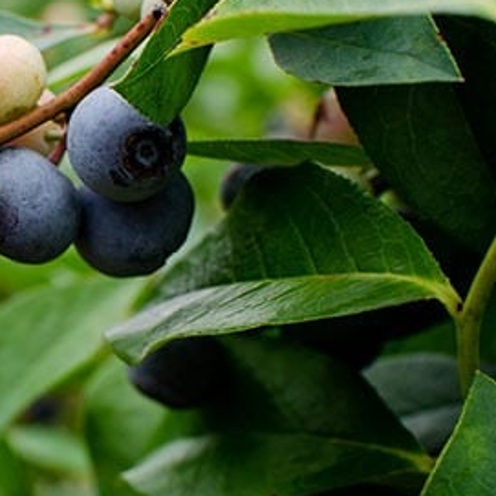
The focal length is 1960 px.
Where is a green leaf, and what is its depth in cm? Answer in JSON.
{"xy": [288, 262], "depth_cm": 24.0}
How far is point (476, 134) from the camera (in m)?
0.24
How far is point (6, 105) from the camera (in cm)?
23.2
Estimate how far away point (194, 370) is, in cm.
26.8
